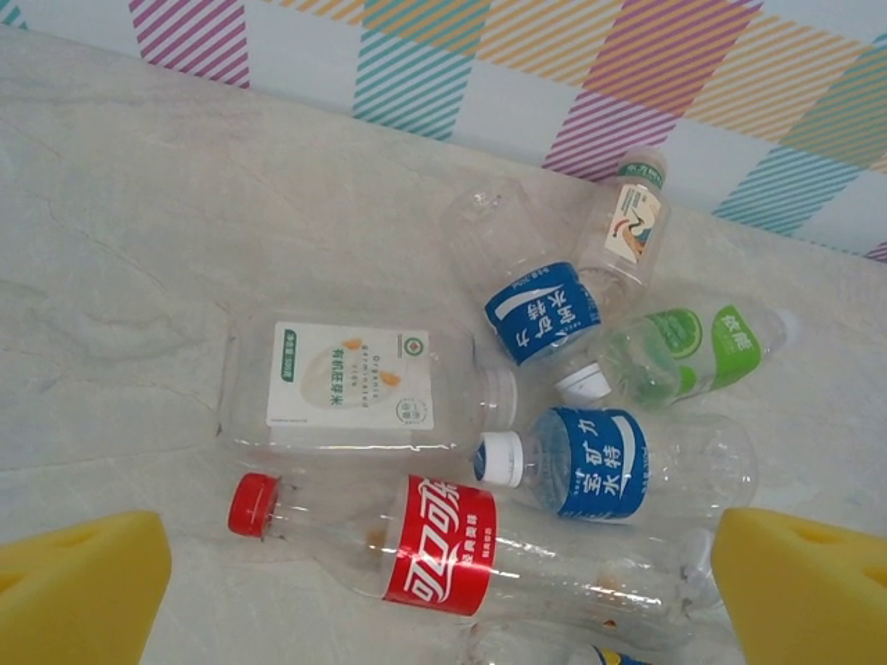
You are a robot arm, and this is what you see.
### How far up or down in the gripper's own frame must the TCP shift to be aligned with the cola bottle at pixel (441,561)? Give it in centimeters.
down: 13.1 centimeters

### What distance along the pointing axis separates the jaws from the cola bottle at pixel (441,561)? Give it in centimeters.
11.0 centimeters

